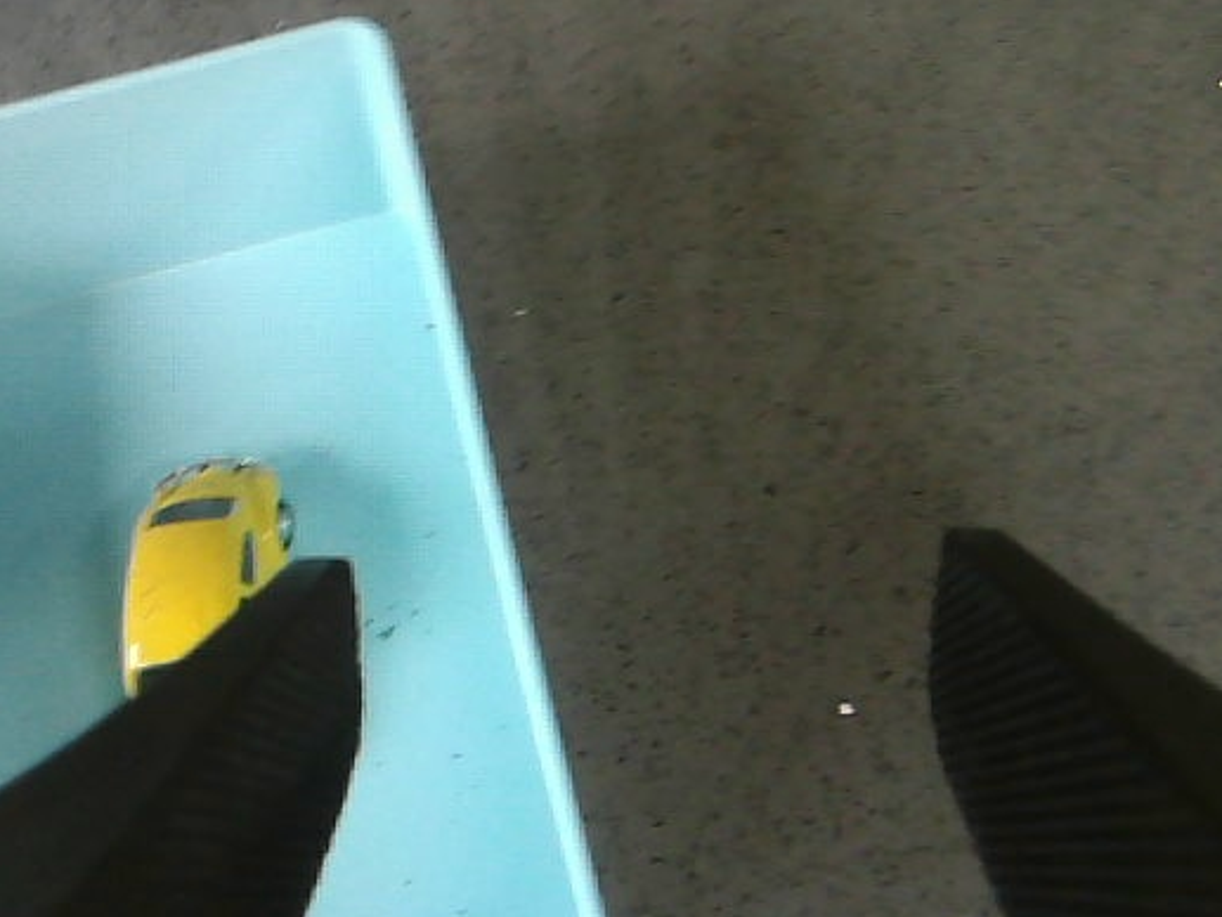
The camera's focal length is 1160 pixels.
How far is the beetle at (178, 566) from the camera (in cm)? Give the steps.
Actual size ≈ 6.5 cm
Edge pixels: (123, 617), (278, 475)
Size in the image = √((278 - 123)² + (617 - 475)²) = 210 px
Depth = focal length × actual size / size in the image = 1160 × 6.5 / 210 = 35.9 cm
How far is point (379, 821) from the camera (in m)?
0.367
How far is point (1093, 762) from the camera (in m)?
0.082
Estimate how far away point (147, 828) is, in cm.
7.1
